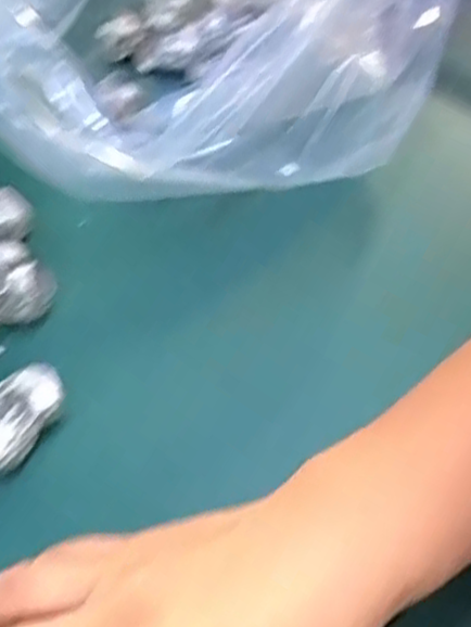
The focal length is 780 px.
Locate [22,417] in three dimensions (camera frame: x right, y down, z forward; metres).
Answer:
(-0.092, 0.045, 0.332)

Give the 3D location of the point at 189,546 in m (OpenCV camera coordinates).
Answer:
(-0.015, 0.076, 0.258)

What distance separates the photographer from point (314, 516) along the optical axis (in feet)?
0.859

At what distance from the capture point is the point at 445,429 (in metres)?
0.287

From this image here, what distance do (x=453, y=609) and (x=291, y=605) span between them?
0.311 feet

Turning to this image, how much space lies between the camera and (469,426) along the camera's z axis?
287 mm

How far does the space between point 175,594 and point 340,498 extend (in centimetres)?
6.4

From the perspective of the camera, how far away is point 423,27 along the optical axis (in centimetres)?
43.9

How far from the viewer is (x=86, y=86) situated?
414 millimetres

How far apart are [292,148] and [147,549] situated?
0.249 metres

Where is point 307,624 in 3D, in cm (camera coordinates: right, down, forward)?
(2.1, 9.4, 24.2)

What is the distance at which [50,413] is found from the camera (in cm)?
33.7

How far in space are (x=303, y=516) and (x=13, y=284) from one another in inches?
7.16

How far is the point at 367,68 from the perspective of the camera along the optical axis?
444 mm

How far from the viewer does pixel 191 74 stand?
1.554 ft

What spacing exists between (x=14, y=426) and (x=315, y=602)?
0.495ft

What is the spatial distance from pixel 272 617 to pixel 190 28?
35.9 centimetres

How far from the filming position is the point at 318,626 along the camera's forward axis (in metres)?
0.243
